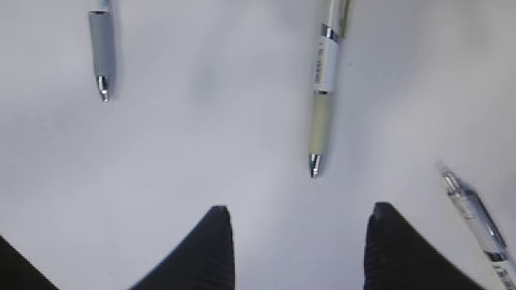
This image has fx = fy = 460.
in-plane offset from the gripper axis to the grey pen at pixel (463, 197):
right 10.6cm / down 8.8cm
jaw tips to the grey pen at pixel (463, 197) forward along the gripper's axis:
13.7cm
